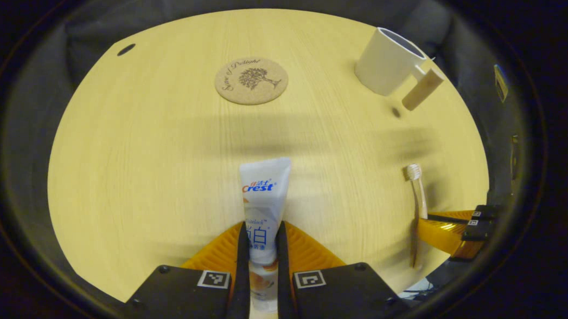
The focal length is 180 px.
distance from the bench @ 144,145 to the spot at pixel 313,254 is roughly 21.5 centimeters
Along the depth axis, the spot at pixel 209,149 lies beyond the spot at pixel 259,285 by 6.3 centimeters.
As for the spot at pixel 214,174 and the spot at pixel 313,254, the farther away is the spot at pixel 214,174.
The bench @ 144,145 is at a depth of 15.7 centimeters.
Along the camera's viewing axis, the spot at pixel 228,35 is 24.0 centimeters out.
